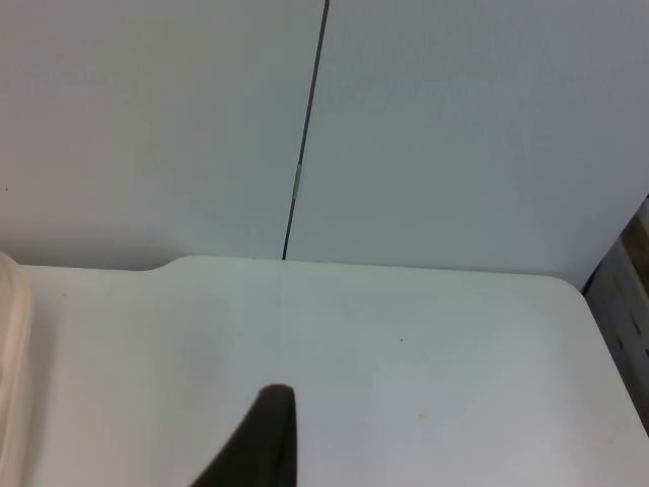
The distance between the camera and the grey partition wall located at (456, 122) comes out to 61.3 cm.
The distance of the table located at (406, 366) from the grey partition wall located at (456, 122) is about 25.9 cm.
Of the point at (494, 164) and the point at (339, 27), the one sitting further away is the point at (494, 164).
From the viewpoint of this photo, the point at (587, 447) is 62.5 cm away.
The distance between the camera and the table located at (406, 366) comes out to 66.1 cm.
